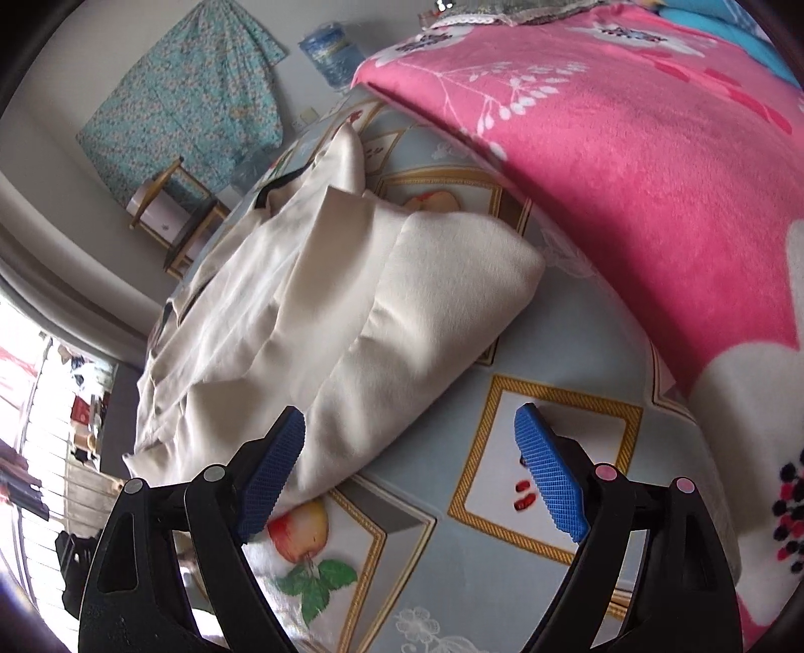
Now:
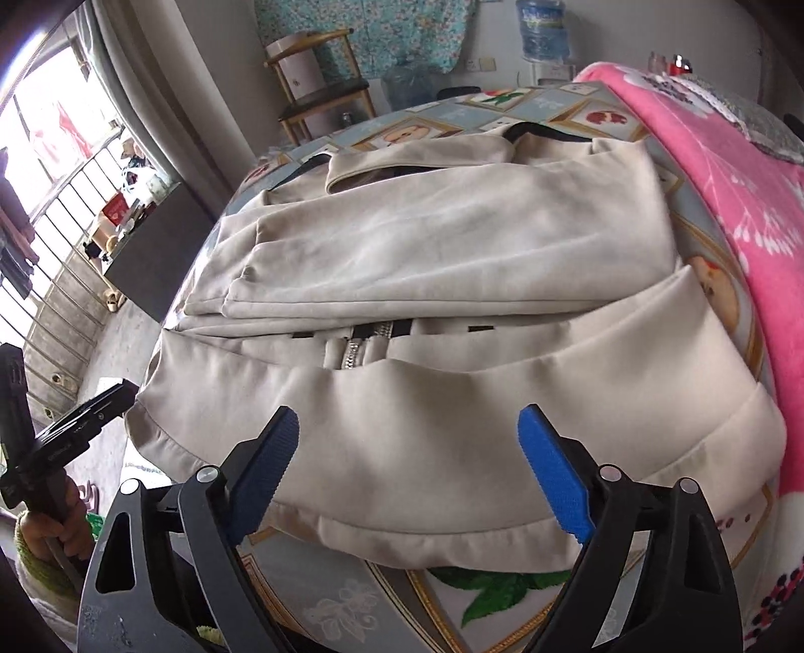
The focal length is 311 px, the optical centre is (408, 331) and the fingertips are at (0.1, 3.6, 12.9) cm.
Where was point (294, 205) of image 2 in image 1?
[163, 349]
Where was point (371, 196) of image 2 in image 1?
[196, 315]
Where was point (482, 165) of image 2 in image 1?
[243, 243]
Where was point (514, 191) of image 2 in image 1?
[259, 248]
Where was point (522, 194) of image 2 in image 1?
[263, 246]
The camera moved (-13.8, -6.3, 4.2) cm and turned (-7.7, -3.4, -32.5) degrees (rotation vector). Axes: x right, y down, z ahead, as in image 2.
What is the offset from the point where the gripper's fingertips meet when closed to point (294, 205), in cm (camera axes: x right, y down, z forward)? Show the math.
Match in image 1: (163, 349)
Lens distortion: too large to triangulate
Depth ~ 27.7 cm
Right of the camera ~ -11.5 cm
Down from the camera ~ -12.7 cm
Offset = (right, down, depth) - fingertips = (-11.5, -12.7, 27.7) - (0.1, 3.6, 12.9) = (-11.6, -16.3, 14.8) cm
Between the fingers? no
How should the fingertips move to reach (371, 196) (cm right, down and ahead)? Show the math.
Match in image 1: (196, 315)
Lens distortion: too large to triangulate
Depth ~ 26.2 cm
Right of the camera ~ -3.4 cm
Down from the camera ~ -12.3 cm
Offset = (right, down, depth) - fingertips = (-3.4, -12.3, 26.2) - (0.1, 3.6, 12.9) = (-3.5, -15.9, 13.3) cm
Between the fingers? no
